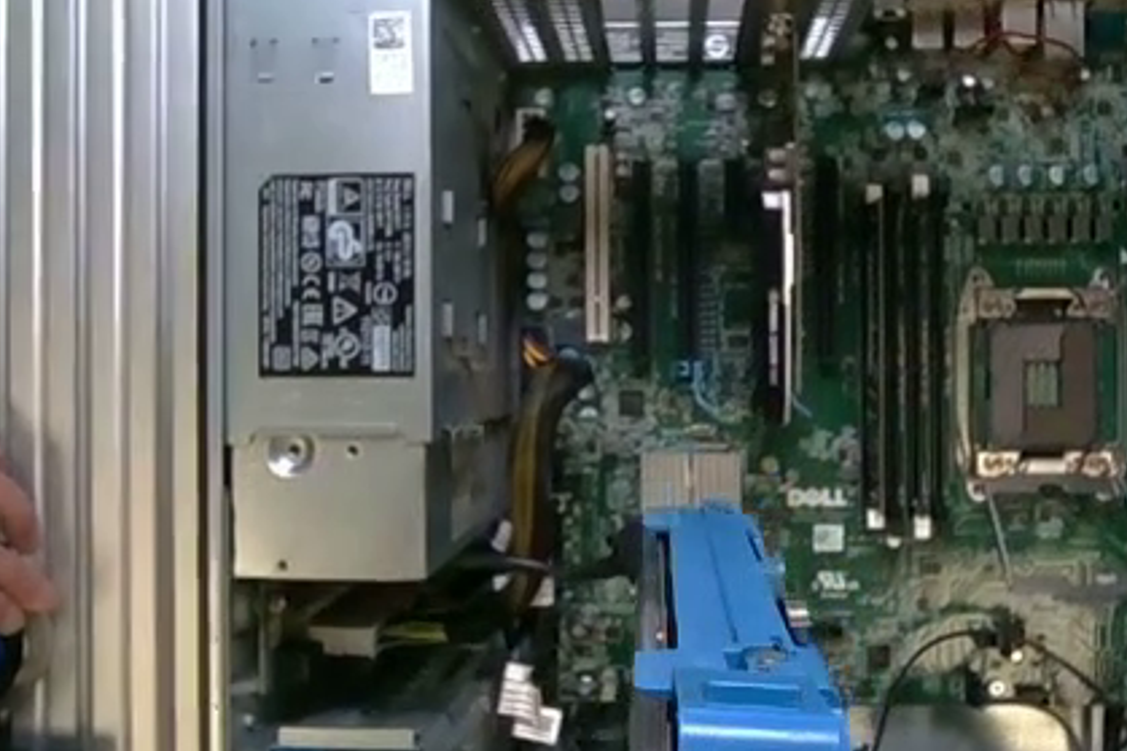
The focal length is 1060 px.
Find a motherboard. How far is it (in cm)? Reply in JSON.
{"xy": [931, 324], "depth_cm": 47.0}
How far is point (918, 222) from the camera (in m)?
0.467
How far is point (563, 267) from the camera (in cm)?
47.9
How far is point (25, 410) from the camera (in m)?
0.513
